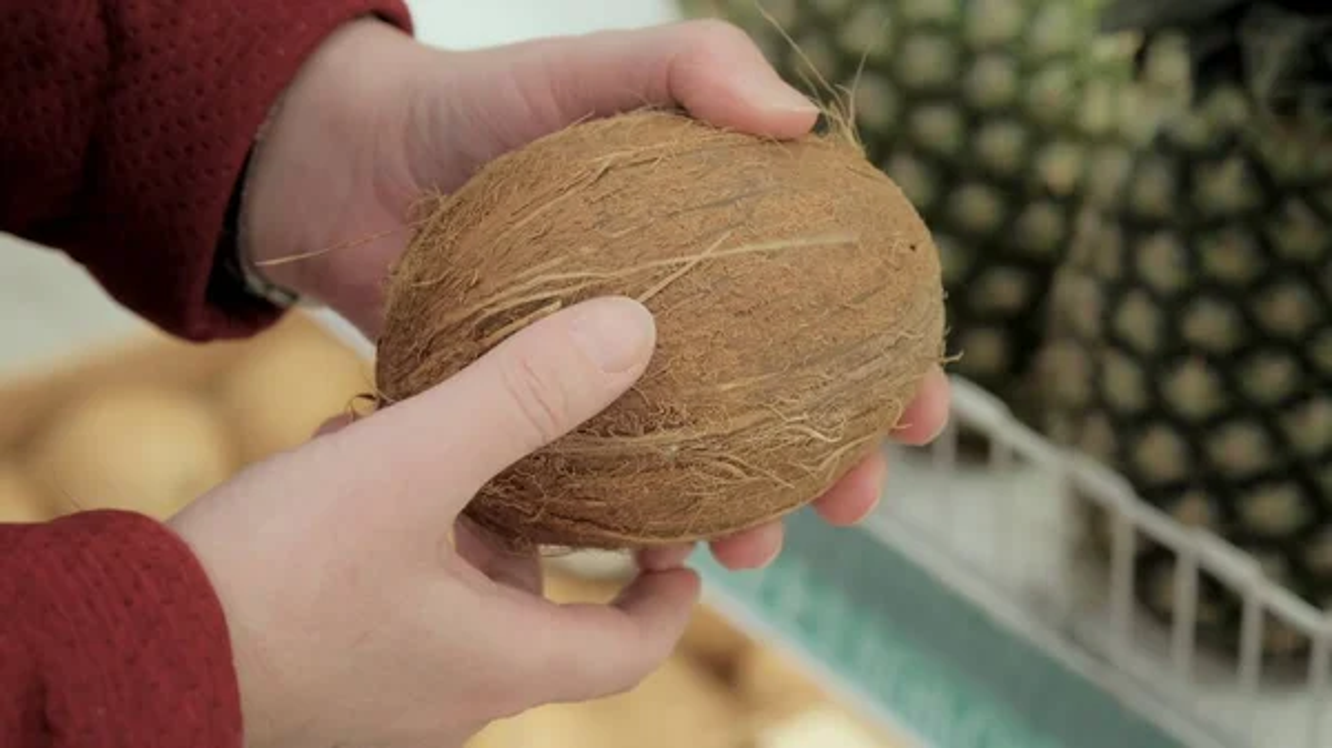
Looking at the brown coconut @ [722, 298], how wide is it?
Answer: The brown coconut @ [722, 298]: about 9.5 cm.
